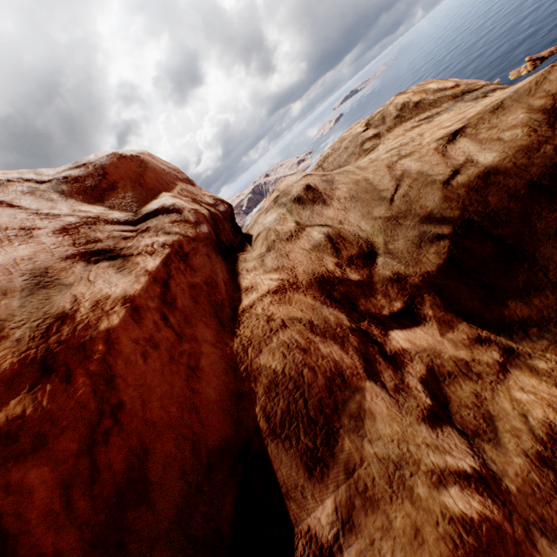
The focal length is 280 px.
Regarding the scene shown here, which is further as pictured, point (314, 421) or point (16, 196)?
point (16, 196)

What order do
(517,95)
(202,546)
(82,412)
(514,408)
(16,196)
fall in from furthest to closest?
1. (517,95)
2. (16,196)
3. (514,408)
4. (202,546)
5. (82,412)

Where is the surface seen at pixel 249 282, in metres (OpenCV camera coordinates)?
(-0.50, 0.07, 4.75)

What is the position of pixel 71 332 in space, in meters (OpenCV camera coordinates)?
(-2.02, 0.53, 2.72)

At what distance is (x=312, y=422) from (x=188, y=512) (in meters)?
1.54

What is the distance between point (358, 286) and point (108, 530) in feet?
14.2

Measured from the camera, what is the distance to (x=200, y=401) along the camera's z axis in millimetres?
3160

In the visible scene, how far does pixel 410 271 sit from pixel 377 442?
303 cm

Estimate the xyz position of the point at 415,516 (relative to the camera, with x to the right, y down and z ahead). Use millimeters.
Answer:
(1148, 1993, 2332)

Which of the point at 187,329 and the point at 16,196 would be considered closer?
the point at 187,329

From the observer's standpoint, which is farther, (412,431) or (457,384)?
(457,384)

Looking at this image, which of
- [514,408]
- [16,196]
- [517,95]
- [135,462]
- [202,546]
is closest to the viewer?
[135,462]

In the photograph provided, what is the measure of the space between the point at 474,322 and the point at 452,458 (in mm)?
2272

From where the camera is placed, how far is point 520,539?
241 cm

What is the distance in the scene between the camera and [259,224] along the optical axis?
735 cm

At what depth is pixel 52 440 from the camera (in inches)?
81.7

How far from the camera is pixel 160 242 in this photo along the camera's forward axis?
14.1 ft

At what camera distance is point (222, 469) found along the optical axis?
306 centimetres

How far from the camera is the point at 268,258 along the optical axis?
17.3 ft

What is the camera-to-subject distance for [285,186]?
8.27m

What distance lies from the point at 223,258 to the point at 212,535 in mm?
3681

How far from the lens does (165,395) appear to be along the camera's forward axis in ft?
9.73

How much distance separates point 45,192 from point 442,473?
6.95 meters
